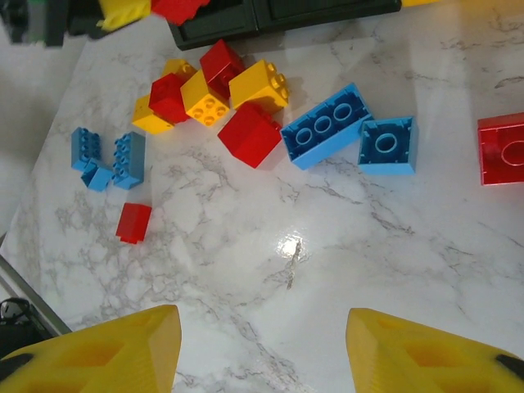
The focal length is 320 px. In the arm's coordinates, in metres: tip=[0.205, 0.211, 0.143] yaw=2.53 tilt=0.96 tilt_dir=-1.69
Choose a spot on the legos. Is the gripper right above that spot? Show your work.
Legos: at (246, 107)
Going straight down, the gripper lands at: (385, 325)
Error right in the picture ≈ -0.080 m
Error up in the picture ≈ 0.168 m
Picture right, in the arm's axes = (cos(yaw), sin(yaw)) = (cos(2.53), sin(2.53)) = (-0.819, 0.574)
Picture up, in the arm's axes = (-sin(yaw), cos(yaw)) = (-0.574, -0.819)
Move = error right × picture right + error up × picture up = -0.080 × (-0.819, 0.574) + 0.168 × (-0.574, -0.819) = (-0.031, -0.184) m
New position = tip + move = (0.205, 0.211) + (-0.031, -0.184) = (0.174, 0.027) m
Distance to move = √((-0.031)² + (-0.184)²) = 0.187 m
Lined up (within 0.02 m)? 0.187 ≥ 0.02, so no
